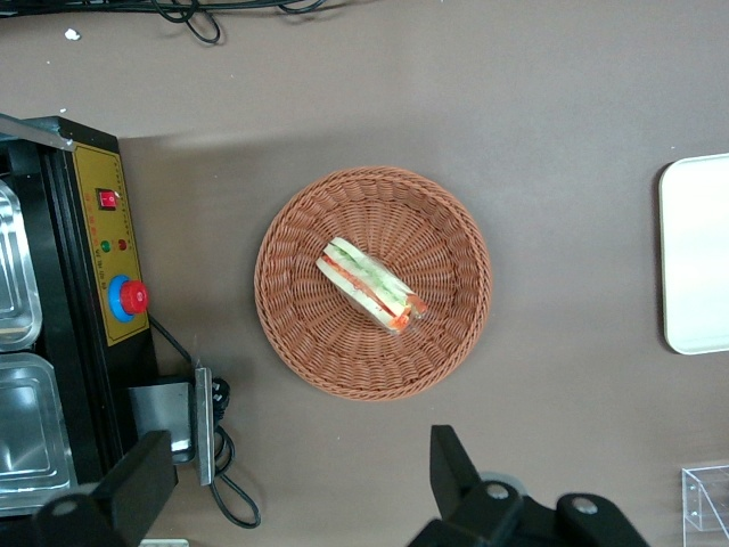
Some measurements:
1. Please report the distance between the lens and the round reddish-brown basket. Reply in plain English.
It's roughly 58.5 centimeters from the lens.
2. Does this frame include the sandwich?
Yes.
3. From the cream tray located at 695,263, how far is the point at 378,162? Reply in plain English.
It comes to 45.0 centimeters.
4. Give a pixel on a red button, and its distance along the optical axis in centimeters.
134,298, 52.9 centimeters
